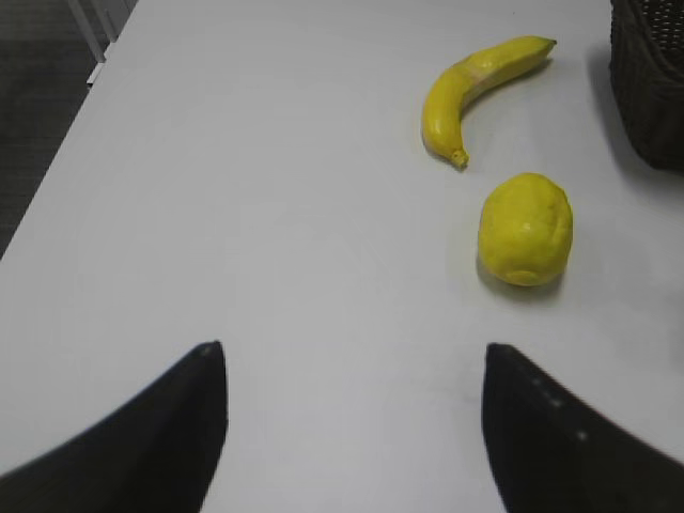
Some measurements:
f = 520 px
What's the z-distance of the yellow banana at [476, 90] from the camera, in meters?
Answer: 0.465
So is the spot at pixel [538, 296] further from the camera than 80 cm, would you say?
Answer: No
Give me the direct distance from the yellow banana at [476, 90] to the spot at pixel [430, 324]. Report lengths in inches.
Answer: 8.9
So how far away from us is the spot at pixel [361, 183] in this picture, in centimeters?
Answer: 43.8
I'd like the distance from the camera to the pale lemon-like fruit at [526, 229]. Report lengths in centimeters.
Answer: 32.5
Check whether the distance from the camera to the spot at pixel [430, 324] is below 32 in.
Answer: Yes
